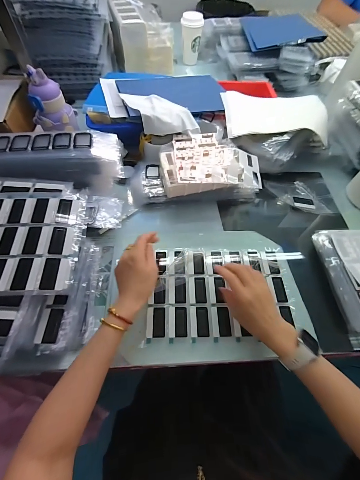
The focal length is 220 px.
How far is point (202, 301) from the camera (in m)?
0.449
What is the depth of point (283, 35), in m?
0.836
